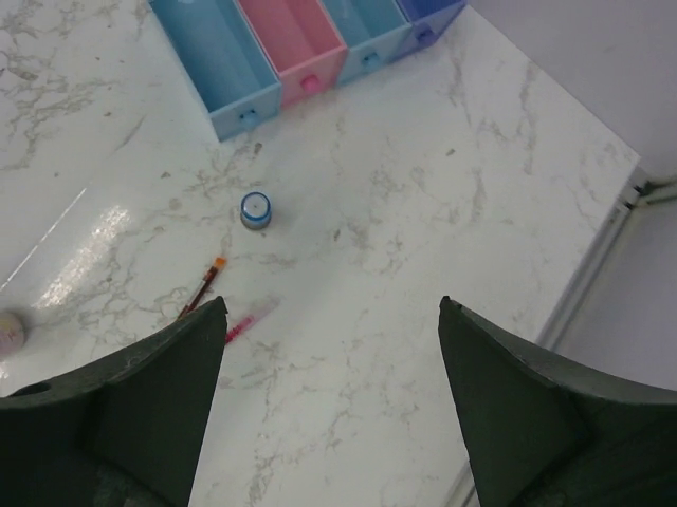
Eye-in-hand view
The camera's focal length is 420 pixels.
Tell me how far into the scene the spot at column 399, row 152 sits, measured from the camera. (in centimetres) 48.7
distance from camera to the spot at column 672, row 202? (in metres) 0.549
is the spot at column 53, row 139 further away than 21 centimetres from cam yes
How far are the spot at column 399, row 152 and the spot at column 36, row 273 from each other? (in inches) 15.8
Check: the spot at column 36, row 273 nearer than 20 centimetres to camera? no
